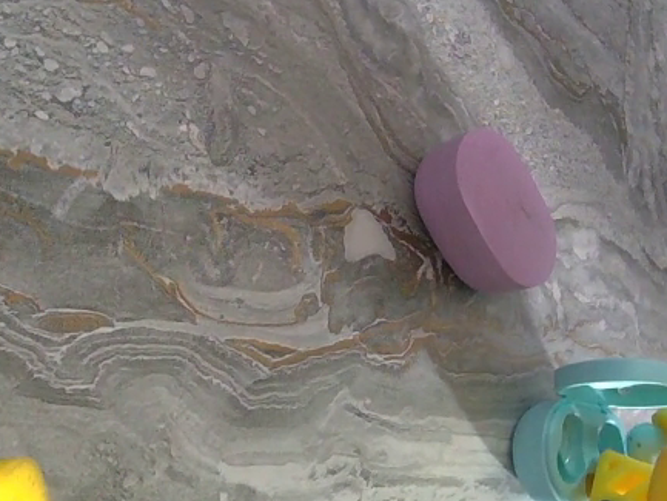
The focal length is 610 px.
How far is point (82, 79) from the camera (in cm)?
15.0
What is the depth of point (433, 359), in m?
0.206
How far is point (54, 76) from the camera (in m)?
0.146
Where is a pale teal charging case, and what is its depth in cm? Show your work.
Location: (563, 435)
Opposite edges: (526, 486), (653, 360)
Size in the image = sqrt((653 - 526)**2 + (486 - 360)**2) = 179 px
Real size ~ 6.2 cm
Depth = focal length * real size / size in the image = 610 * 6.2 / 179 = 21.1 cm
